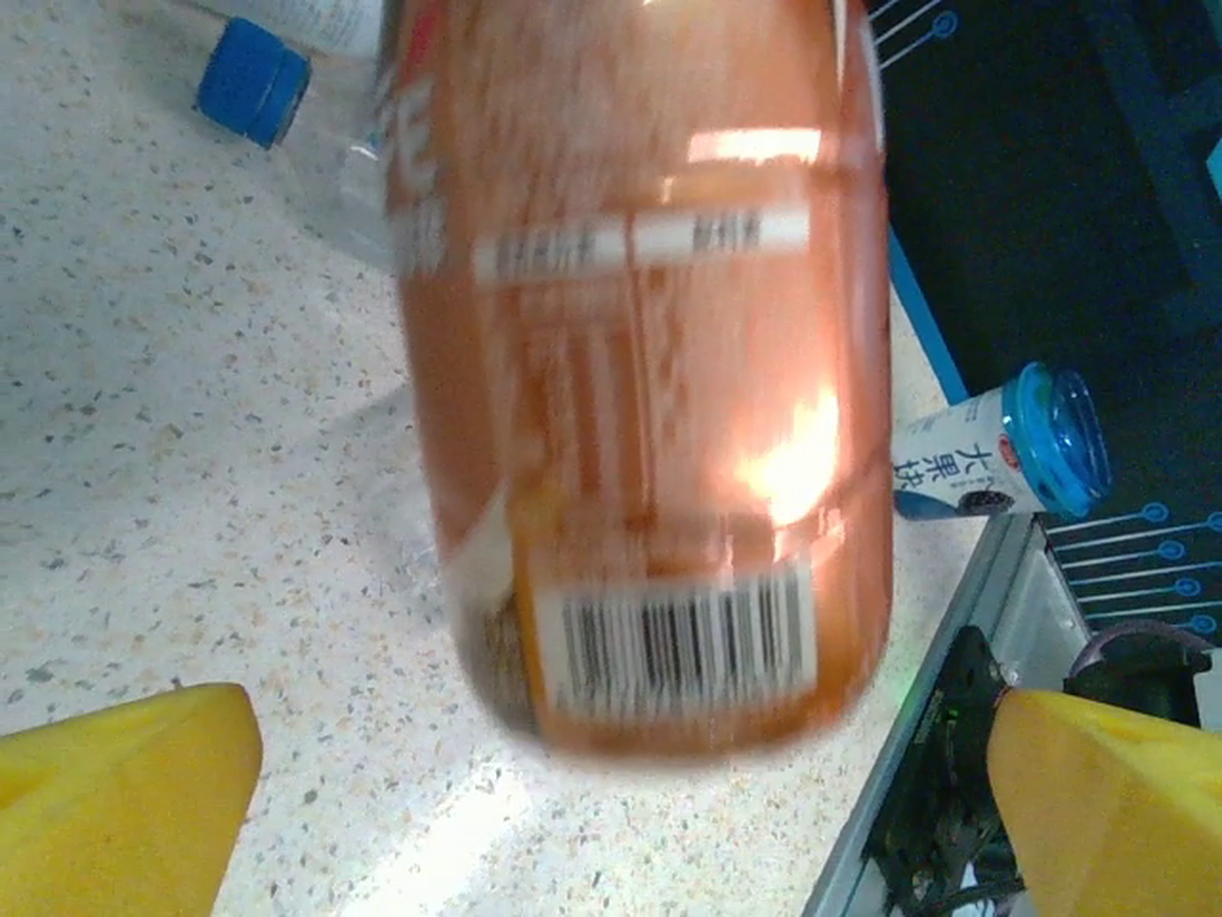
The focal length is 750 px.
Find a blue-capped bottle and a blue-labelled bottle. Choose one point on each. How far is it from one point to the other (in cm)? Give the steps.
Blue-capped bottle: pixel (264, 90), depth ≈ 21.3 cm
Blue-labelled bottle: pixel (1020, 447), depth ≈ 40.1 cm
Difference in the image plane ≈ 33.8 cm
Depth difference = 40.1 - 21.3 = 18.8 cm
Total distance = √(difference in the image plane² + depth difference²) = √(33.8² + 18.8²) = 38.7 cm
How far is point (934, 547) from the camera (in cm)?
51.2
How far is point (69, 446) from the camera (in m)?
0.189
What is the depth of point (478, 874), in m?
0.232
